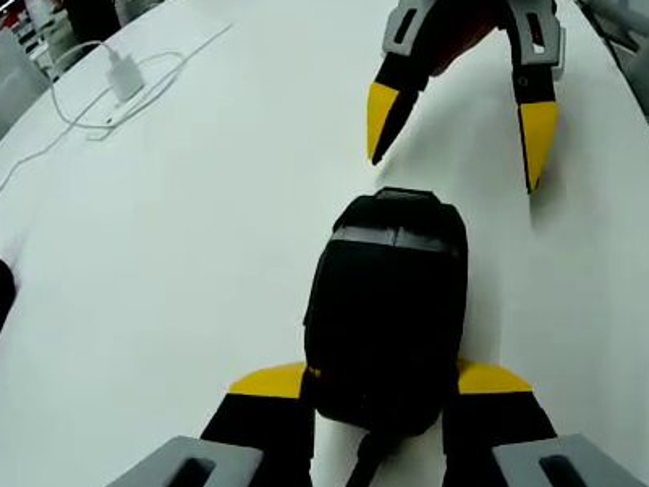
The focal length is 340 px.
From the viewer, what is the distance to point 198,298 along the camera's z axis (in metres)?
0.198

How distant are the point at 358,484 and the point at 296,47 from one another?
416mm

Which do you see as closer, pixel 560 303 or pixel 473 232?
pixel 560 303

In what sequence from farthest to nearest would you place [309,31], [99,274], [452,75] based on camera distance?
[309,31]
[452,75]
[99,274]

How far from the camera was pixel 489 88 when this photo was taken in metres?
0.255

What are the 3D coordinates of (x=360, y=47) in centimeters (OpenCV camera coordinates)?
(3.2, -21.5, 33.4)

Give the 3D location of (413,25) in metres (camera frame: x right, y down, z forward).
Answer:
(0.050, -0.133, 0.174)

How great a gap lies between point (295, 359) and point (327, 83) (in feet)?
0.814

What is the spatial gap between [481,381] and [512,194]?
0.467 feet

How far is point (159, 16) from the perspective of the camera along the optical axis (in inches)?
27.85

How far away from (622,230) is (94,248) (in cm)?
39.2

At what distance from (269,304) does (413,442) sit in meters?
0.103

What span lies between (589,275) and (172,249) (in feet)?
0.864

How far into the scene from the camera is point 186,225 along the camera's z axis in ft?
0.762

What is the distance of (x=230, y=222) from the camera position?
22.5cm

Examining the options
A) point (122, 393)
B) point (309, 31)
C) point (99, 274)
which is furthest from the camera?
point (309, 31)

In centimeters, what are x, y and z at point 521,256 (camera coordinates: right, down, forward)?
(10.8, 0.9, 16.7)

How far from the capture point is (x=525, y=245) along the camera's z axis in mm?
170

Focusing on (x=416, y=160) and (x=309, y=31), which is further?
(x=309, y=31)

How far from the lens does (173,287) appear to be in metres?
0.206

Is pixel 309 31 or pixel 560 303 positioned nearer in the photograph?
pixel 560 303

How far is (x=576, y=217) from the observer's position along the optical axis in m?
0.170

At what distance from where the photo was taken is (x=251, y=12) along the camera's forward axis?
50.4 centimetres
